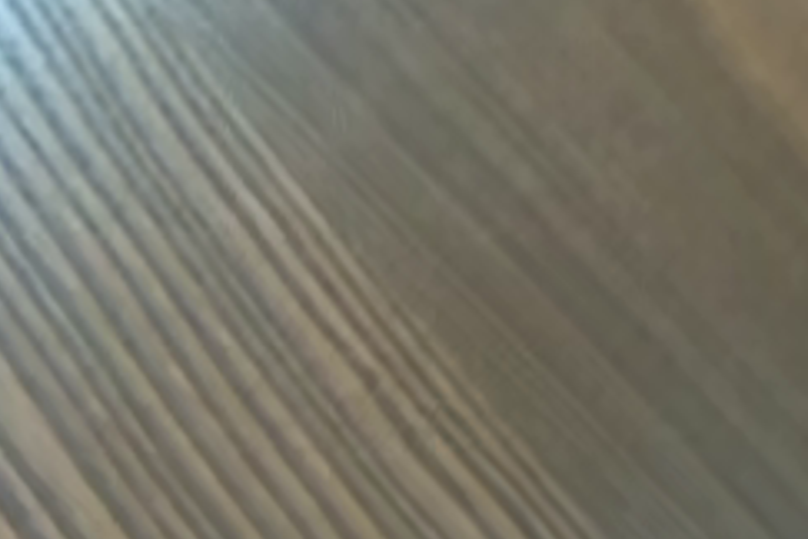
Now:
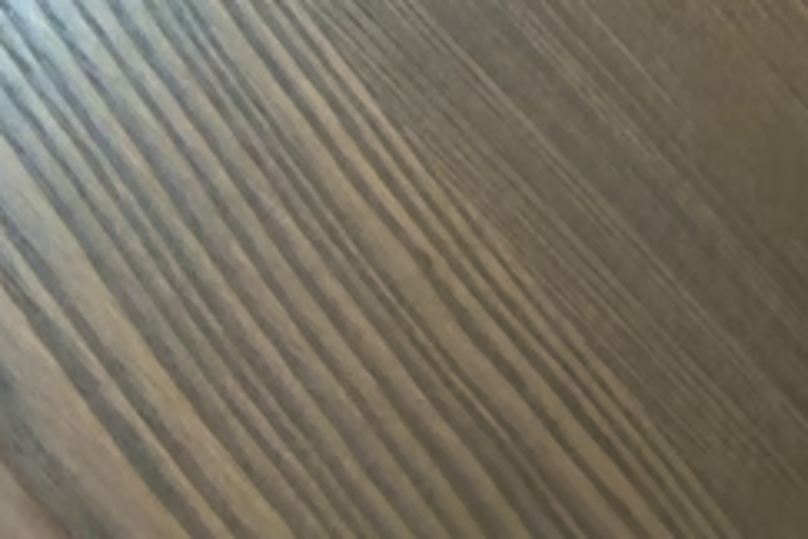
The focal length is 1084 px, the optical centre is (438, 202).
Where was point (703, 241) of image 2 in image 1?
[660, 351]
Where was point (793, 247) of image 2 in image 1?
[754, 356]
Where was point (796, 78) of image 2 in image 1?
[758, 181]
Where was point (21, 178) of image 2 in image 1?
out of view
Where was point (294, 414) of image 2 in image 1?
out of view
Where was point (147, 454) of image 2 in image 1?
out of view
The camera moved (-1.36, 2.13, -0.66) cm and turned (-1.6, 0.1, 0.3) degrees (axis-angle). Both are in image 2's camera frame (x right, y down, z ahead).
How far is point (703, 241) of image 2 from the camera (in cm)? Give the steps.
In image 1: (660, 351)
Lens distortion: small
With the camera's turn undone = (660, 351) rotated by (1.6, -0.1, -0.3) degrees = (658, 319)
Parallax in y = 319 - 241 = 78 px
Pixels from centre = 319 - 202 = 117 px
Depth = (focal length × move down - pixels from centre × move ahead) / parallax = (1084 × 2.13 - 117 × (-0.66)) / 78 = (2308.92 - (-77.22)) / 78 = 2386.14 / 78 = 30.6 cm
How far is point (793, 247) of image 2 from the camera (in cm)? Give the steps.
In image 1: (754, 356)
Lens distortion: small
With the camera's turn undone = (754, 356) rotated by (1.6, -0.1, -0.3) degrees = (752, 324)
Parallax in y = 324 - 247 = 77 px
Pixels from centre = 324 - 202 = 122 px
Depth = (focal length × move down - pixels from centre × move ahead) / parallax = (1084 × 2.13 - 122 × (-0.66)) / 77 = (2308.92 - (-80.52)) / 77 = 2389.44 / 77 = 31.0 cm
